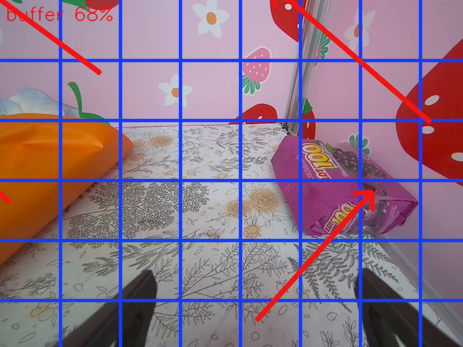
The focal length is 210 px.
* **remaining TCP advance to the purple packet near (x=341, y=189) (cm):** 13
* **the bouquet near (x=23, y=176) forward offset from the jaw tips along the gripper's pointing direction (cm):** 9
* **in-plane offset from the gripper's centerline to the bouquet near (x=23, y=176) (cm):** 19 to the left, 0 up
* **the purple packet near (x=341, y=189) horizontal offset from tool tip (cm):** 10 to the right
